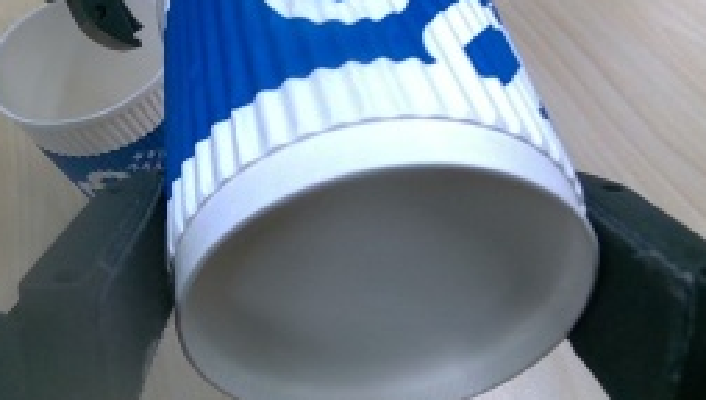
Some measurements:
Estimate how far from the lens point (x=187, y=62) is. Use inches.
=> 3.3 inches, roughly.
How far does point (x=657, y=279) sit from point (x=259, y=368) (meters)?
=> Best guess: 0.053 meters.
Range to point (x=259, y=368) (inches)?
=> Around 3.4 inches.
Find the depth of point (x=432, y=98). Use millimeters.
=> That's 69 millimeters.
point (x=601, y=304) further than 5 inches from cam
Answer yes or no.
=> No.
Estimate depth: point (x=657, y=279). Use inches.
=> Depth: 3.0 inches.
